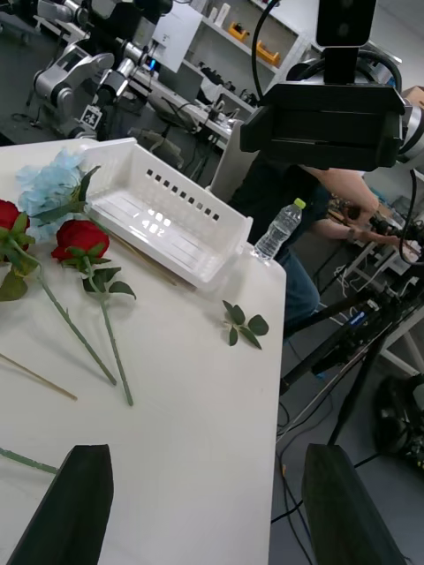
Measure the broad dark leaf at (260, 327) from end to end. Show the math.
True size ≈ 4.4 cm
Endpoints: (251, 318), (265, 333)
Size in pixels = √((265 − 251)² + (333 − 318)²) = 21 px
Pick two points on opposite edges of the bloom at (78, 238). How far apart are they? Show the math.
True size ≈ 7.5 cm
Endpoints: (58, 241), (107, 236)
Size in pixels = √((107 − 58)² + (241 − 236)²) = 49 px
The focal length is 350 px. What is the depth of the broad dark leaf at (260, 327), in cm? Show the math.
Depth = focal length × true size ÷ size in pixels = 350 × 4.4 ÷ 21 = 73.3 cm
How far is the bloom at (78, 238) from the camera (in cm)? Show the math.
Depth = focal length × true size ÷ size in pixels = 350 × 7.5 ÷ 49 = 53.6 cm
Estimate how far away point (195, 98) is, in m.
2.898
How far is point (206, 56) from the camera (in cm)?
501.2
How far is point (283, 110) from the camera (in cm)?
29.8
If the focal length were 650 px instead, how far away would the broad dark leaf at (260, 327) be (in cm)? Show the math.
Depth = focal length × true size ÷ size in pixels = 650 × 4.4 ÷ 21 = 136.2 cm
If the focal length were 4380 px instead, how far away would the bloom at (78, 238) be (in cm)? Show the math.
Depth = focal length × true size ÷ size in pixels = 4380 × 7.5 ÷ 49 = 670.4 cm
